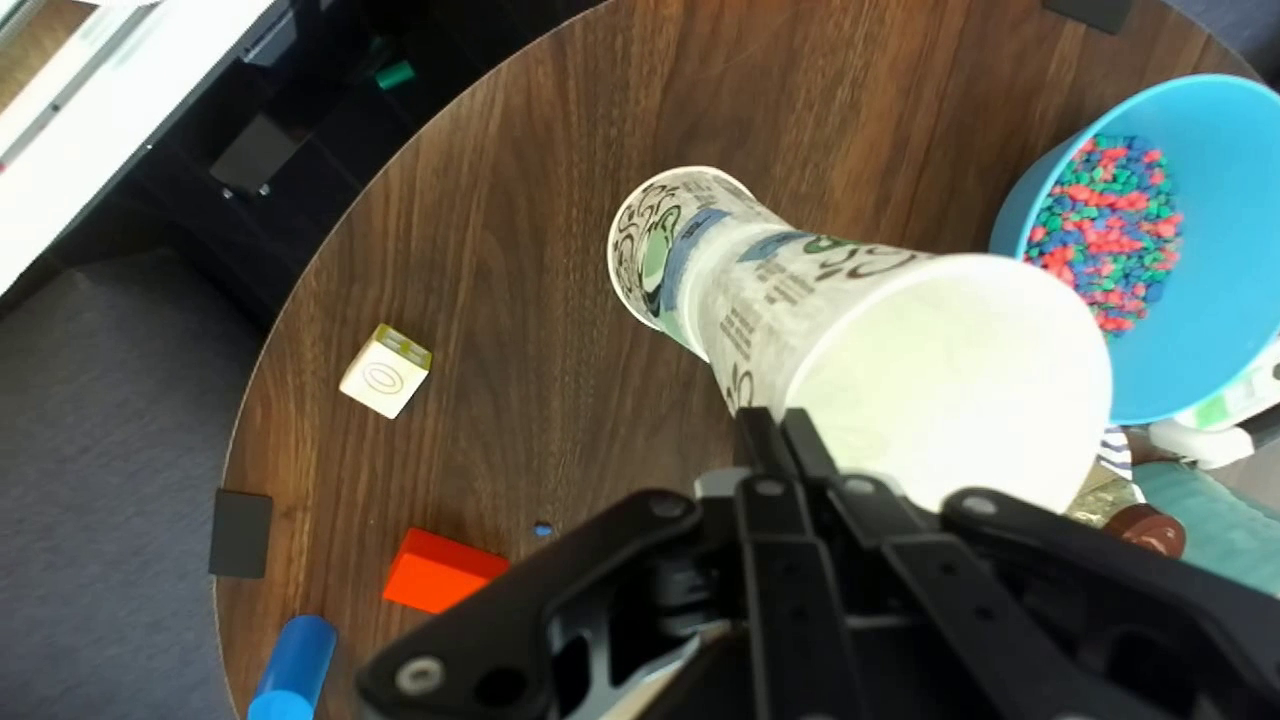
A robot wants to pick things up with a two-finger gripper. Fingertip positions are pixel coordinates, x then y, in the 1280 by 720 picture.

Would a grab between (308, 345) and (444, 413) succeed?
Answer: Yes

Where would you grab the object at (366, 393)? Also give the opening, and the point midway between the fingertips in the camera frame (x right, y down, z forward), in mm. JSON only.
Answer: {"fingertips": [[341, 335], [433, 390]], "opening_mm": 52, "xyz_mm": [-130, -1, 372]}

